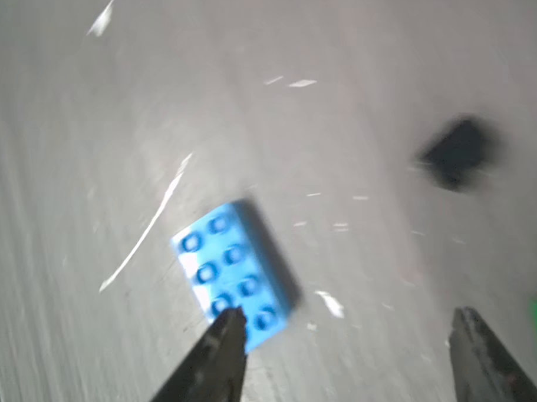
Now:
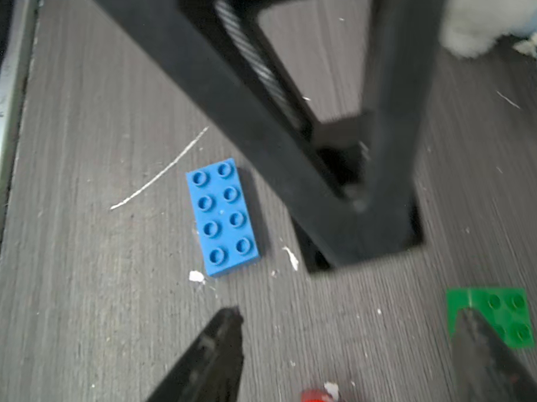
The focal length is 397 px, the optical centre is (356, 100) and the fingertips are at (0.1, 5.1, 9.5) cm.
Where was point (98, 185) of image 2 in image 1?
[78, 264]
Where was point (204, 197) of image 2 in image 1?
[201, 267]
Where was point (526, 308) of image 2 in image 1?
out of view
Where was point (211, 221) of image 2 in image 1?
[217, 295]
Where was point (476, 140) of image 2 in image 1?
out of view
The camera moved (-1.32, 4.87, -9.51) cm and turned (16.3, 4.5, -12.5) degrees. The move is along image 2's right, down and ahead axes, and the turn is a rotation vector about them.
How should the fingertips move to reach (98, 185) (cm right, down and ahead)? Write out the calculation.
Match in image 1: (78, 264)
Lens distortion: small
Without the rotation = (78, 264) rotated by (-16.3, -4.5, 12.5) degrees = (-74, 346)
Shift in x = -74 - 98 = -172 px
Pixels from centre = -74 - 356 = -430 px
Depth = (focal length · move right - pixels from centre · move ahead) / shift = (397 · (-1.32) - (-430) · (-9.51)) / (-172) = (-524.04 - 4089.3) / (-172) = -4613.34 / (-172) = 26.8 cm
Right of the camera ≈ -17.4 cm
Down from the camera ≈ 5.4 cm
Offset = (right, down, depth) - fingertips = (-17.4, 5.4, 26.8) - (0.1, 5.1, 9.5) = (-17.5, 0.3, 17.3) cm
Would closing now pinch that exact spot? no
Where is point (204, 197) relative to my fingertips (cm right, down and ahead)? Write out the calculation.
Match in image 1: (201, 267)
Lens distortion: small
Without the rotation = (201, 267) rotated by (-16.3, -4.5, 12.5) degrees = (78, 379)
Shift in y = 379 - 197 = 182 px
Pixels from centre = 379 - 100 = 279 px
Depth = (focal length · move down - pixels from centre · move ahead) / shift = (397 · 4.87 - 279 · (-9.51)) / 182 = (1933.39 - (-2653.29)) / 182 = 4586.68 / 182 = 25.2 cm
Right of the camera ≈ -9.6 cm
Down from the camera ≈ 5.7 cm
Offset = (right, down, depth) - fingertips = (-9.6, 5.7, 25.2) - (0.1, 5.1, 9.5) = (-9.7, 0.6, 15.7) cm
Would closing now pinch that exact spot? no
